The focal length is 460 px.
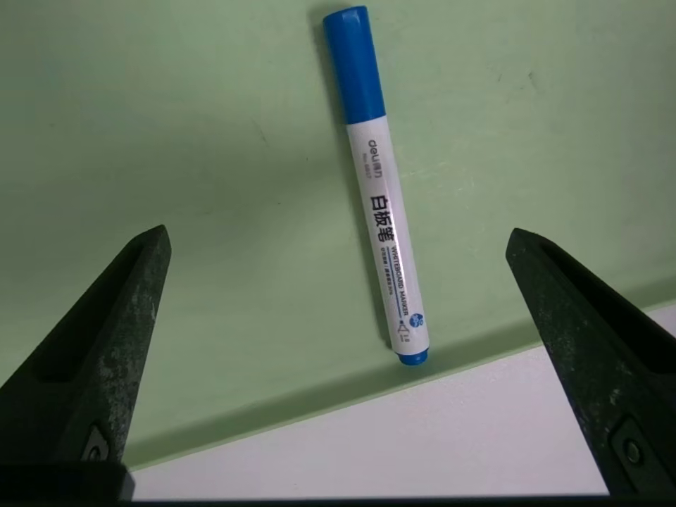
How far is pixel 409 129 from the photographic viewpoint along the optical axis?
187mm

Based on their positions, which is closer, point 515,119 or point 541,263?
point 541,263

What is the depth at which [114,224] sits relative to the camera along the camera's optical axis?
17.7cm

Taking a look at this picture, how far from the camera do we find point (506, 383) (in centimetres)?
23.2

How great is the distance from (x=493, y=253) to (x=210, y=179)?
0.418ft

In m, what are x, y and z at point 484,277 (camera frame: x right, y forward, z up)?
(0.066, 0.211, -0.011)

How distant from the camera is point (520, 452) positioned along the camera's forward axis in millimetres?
247

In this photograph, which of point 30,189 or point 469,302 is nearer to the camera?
point 30,189

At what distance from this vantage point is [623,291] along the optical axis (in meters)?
0.226

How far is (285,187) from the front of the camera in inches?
7.26

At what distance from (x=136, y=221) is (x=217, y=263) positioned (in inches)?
1.44

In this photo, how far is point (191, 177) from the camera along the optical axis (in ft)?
0.581

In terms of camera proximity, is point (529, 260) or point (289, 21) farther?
point (289, 21)

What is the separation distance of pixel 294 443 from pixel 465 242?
127 millimetres

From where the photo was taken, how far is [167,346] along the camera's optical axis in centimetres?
19.5

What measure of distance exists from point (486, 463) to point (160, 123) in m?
0.231

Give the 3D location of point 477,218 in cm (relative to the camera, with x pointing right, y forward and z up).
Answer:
(6.0, 20.3, 1.5)
